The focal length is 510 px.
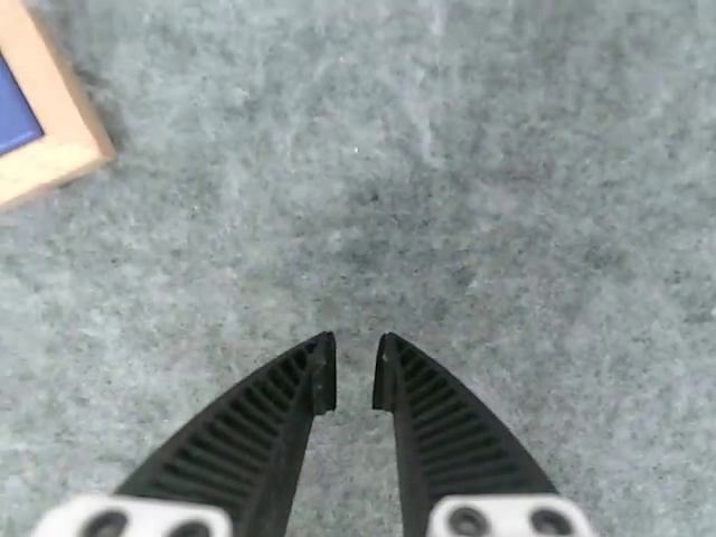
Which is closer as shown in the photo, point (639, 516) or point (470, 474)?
point (470, 474)

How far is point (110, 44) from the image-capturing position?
0.13 m

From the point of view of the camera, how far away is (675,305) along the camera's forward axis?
144 mm

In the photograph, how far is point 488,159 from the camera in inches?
5.31

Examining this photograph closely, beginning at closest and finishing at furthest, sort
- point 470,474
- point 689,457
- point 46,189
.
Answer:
point 470,474, point 46,189, point 689,457

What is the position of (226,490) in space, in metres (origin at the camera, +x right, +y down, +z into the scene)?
(-0.020, 0.035, 0.079)

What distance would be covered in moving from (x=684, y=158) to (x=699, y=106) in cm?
1.4

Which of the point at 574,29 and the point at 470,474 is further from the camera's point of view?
the point at 574,29

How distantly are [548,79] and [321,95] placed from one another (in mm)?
59

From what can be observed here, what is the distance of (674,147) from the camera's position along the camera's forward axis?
13.7 centimetres

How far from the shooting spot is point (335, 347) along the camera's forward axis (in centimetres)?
12.8

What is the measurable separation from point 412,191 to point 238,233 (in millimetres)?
47

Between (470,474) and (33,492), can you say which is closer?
(470,474)

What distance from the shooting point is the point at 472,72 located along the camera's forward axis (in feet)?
0.43

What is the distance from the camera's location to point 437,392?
108 millimetres

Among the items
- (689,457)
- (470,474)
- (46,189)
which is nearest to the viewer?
(470,474)

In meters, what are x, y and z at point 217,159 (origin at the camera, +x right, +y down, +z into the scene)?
(-0.035, -0.027, 0.132)

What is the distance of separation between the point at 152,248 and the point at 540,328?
0.355ft

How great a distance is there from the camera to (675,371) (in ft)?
0.48

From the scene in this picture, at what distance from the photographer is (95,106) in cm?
12.9

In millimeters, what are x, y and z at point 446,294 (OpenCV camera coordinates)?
(26, 9, 140)

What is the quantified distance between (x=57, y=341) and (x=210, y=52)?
0.09m

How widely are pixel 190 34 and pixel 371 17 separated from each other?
0.05 metres
